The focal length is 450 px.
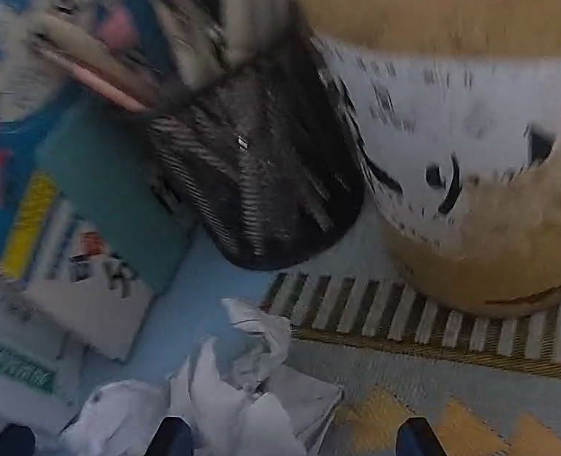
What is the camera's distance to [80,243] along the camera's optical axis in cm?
17.6

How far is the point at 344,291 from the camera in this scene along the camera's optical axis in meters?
0.180

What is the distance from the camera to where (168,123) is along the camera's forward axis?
17.1 centimetres

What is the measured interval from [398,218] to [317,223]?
0.190ft

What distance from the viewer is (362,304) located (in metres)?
0.173

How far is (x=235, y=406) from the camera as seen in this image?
0.495 ft

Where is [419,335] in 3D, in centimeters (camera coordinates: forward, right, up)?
(15.6, 5.1, -3.8)

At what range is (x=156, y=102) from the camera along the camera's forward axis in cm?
16.1

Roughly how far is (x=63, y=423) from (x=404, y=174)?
0.613ft

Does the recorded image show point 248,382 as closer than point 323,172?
Yes

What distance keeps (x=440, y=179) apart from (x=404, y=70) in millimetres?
32

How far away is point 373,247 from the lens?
189mm

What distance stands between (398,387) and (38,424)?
0.163 m

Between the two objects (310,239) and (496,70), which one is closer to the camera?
(496,70)

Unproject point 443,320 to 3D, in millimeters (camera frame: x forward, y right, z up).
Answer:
(155, 60, -32)

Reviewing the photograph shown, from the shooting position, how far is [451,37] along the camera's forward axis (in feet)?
0.269

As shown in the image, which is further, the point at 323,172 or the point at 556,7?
the point at 323,172
